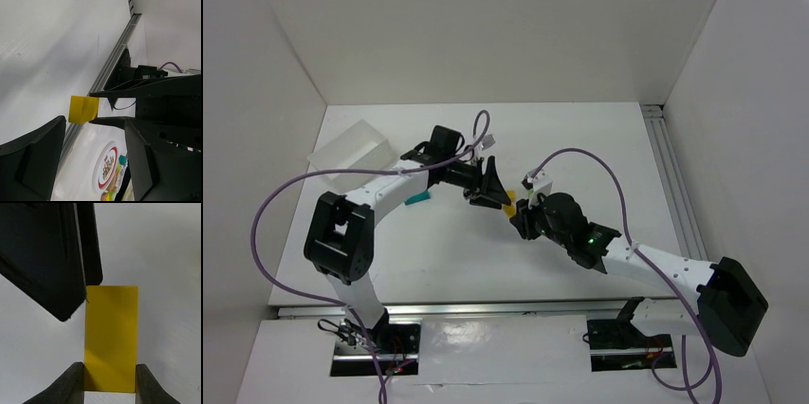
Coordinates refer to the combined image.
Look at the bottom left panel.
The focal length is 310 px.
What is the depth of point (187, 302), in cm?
28.9
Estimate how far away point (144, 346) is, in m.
0.286
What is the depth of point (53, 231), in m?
0.096
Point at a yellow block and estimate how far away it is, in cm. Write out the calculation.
Location: (111, 333)
Edge pixels: (109, 391), (112, 285)
Size in pixels = sqrt((112 - 109)**2 + (391 - 285)**2) = 106 px
Real size ~ 5.0 cm
Depth = focal length * real size / size in pixels = 310 * 5.0 / 106 = 14.6 cm
